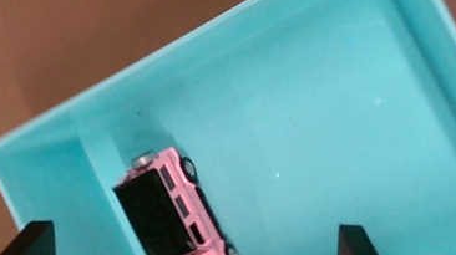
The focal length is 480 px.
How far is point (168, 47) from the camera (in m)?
0.30
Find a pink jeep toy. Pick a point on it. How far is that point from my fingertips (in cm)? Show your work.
Where the fingertips would meet: pixel (200, 234), depth ≈ 16.4 cm
Pink jeep toy: pixel (161, 197), depth ≈ 36.0 cm
Ahead = object depth - fingertip depth = 36.0 - 16.4 = 19.6 cm
Right of the fingertips ≈ -4.2 cm
Down from the fingertips ≈ 4.3 cm
Distance = √(ahead² + right² + down²) = √(19.6² + (-4.2)² + 4.3²) = 20.5 cm
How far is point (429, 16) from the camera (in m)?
0.30
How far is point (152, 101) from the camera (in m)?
0.41
